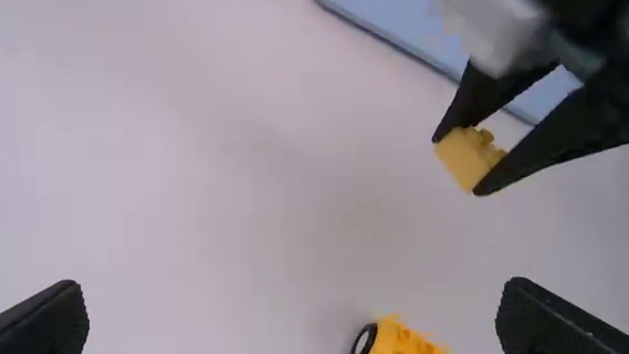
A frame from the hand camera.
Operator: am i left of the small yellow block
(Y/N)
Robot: Y
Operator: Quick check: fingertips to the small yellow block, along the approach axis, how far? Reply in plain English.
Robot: Something like 137 millimeters.
